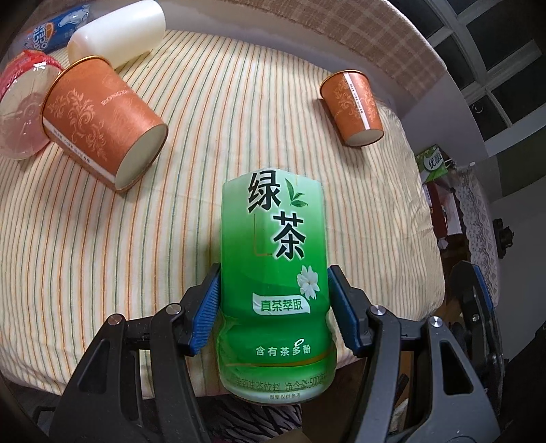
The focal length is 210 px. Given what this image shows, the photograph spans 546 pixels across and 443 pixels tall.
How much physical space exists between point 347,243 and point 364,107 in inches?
5.97

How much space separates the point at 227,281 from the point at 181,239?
5.6cm

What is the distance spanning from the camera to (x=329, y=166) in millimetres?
212

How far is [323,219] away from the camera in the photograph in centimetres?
10.3

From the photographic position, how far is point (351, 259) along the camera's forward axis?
0.185 meters

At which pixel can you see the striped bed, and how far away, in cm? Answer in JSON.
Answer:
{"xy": [211, 112], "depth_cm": 16.9}

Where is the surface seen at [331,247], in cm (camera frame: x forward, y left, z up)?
(17.9, -5.0, -2.8)

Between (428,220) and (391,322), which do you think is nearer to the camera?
(391,322)

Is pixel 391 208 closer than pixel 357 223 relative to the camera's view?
No

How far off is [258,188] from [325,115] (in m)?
0.202

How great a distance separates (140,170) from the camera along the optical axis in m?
0.120

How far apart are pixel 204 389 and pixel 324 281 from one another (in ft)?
0.365

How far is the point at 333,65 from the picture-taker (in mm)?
304

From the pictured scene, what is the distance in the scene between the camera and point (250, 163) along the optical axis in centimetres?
17.0

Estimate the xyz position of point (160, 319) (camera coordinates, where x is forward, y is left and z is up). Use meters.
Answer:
(0.065, 0.044, -0.040)

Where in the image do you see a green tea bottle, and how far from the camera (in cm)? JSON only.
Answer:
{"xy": [274, 272], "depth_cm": 8.4}

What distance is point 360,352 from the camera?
2.38 inches

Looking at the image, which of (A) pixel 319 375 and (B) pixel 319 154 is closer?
(A) pixel 319 375

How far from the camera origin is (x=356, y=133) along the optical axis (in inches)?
8.23

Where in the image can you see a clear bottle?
(20, 112)
